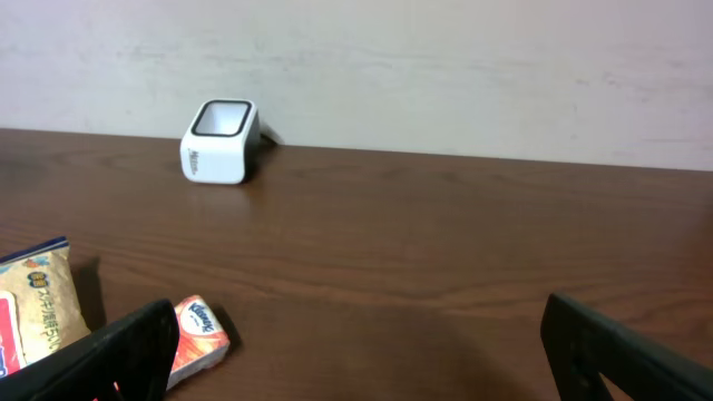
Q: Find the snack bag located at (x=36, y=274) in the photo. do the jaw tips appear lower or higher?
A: lower
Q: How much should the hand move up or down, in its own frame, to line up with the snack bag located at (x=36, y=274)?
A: down: 10.4 cm
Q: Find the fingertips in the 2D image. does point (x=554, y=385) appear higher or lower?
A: lower
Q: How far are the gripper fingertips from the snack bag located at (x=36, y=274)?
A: 32.0 cm
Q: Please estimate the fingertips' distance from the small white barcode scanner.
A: 43.5 cm
